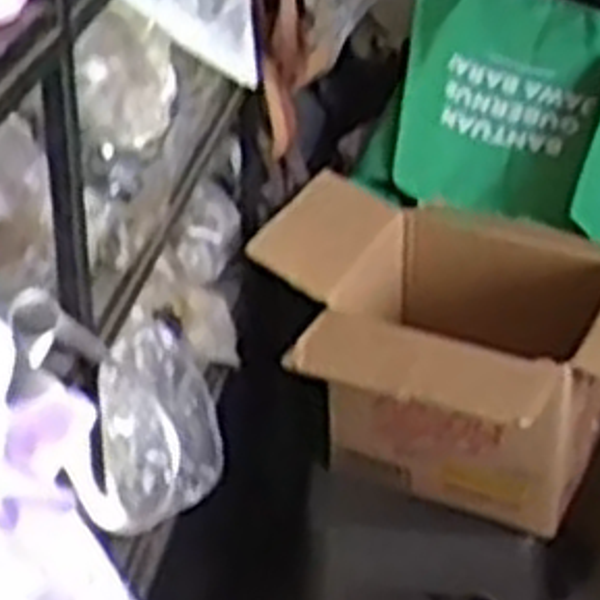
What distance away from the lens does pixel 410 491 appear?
1.548 m

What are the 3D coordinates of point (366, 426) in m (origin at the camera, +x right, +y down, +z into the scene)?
(0.072, 0.135, 1.500)

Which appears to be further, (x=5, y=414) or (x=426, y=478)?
(x=426, y=478)

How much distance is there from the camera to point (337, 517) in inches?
62.36

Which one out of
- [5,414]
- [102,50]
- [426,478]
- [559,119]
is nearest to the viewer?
[5,414]

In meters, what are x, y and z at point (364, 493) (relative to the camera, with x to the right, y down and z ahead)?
(0.073, 0.214, 1.563)

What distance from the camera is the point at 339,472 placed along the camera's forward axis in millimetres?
1558

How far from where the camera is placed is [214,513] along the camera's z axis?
1.809 metres

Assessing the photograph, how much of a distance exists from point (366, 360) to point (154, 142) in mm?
386

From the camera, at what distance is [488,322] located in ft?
5.108

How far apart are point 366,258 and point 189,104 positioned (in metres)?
0.378

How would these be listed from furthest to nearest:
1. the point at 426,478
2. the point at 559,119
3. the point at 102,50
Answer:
the point at 559,119 → the point at 426,478 → the point at 102,50

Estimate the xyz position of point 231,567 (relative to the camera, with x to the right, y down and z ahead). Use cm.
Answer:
(-8.9, 34.7, 184.8)

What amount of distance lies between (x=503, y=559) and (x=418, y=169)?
51.4 centimetres

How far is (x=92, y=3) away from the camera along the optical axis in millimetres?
927

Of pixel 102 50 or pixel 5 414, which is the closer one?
pixel 5 414

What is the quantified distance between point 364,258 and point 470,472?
10.26 inches

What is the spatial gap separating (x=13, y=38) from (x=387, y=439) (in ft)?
2.641

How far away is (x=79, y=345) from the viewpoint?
986 millimetres

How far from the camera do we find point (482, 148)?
5.772 feet

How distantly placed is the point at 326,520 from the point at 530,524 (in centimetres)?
23.8

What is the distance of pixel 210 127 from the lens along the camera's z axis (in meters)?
1.242
